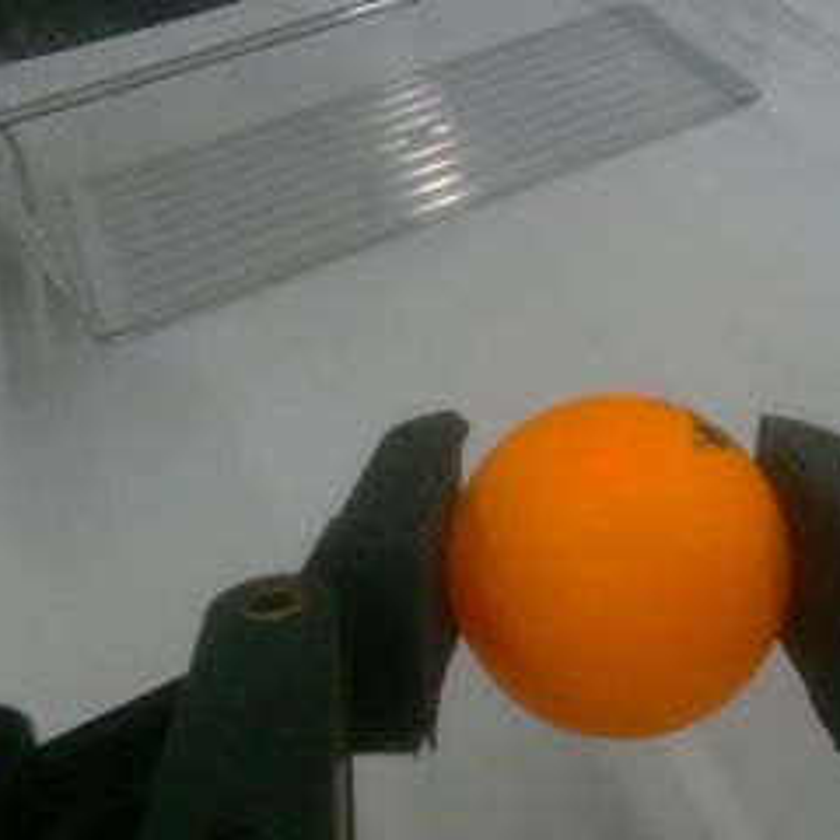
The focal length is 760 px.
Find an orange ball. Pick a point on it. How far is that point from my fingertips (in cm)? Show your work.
Where the fingertips would meet: at (597, 463), depth: about 11.2 cm
Orange ball: at (617, 561), depth: about 7.5 cm
Ahead = object depth - fingertip depth = 7.5 - 11.2 = -3.7 cm
Right of the fingertips: about -0.1 cm
Down from the fingertips: about 0.8 cm
Distance = sqrt(ahead^2 + right^2 + down^2) = sqrt((-3.7)^2 + (-0.1)^2 + 0.8^2) = 3.8 cm
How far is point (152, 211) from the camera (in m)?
0.27
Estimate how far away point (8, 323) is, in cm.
24.1
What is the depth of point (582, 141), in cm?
27.8
